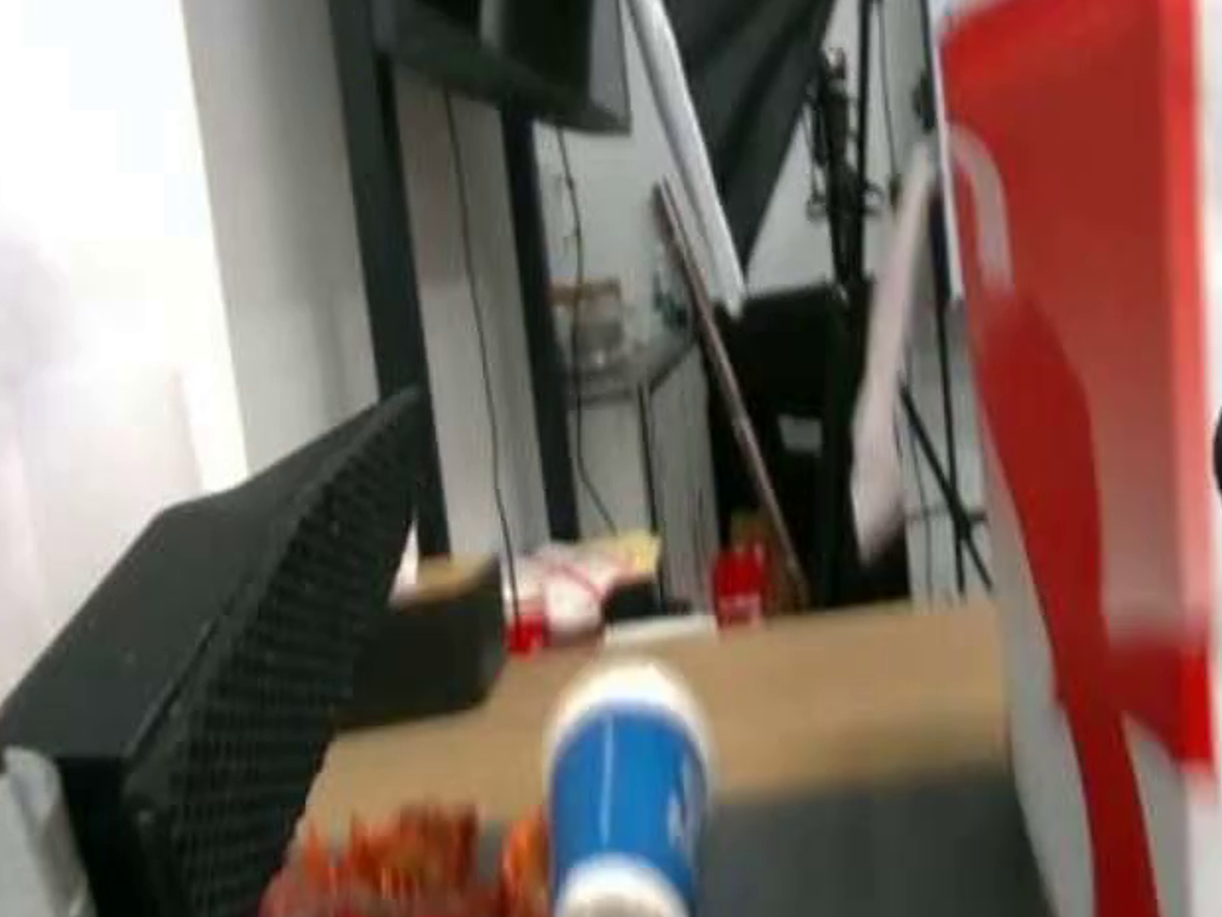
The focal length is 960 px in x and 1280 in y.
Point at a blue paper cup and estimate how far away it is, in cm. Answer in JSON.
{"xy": [629, 746], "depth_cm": 45.4}
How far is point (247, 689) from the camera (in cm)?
8.1
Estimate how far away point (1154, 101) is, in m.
0.207
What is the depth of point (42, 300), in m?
0.811
